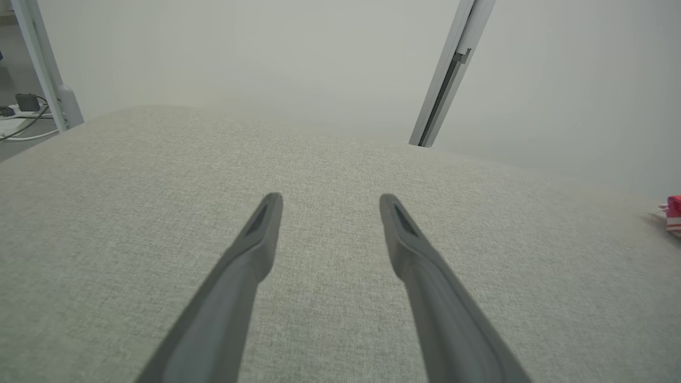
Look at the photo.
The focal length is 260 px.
measured depth of pixel x=56, y=272	16.0cm
depth to pixel x=312, y=104	70.1cm
pixel x=174, y=47 vs pixel x=295, y=297 nearer	pixel x=295, y=297
camera depth of pixel x=458, y=311	5.9cm
pixel x=307, y=202 depth (from camera)	25.2cm
estimated 3D distance, pixel x=174, y=47 to pixel x=466, y=208	74.9cm
pixel x=466, y=208 depth	28.6cm
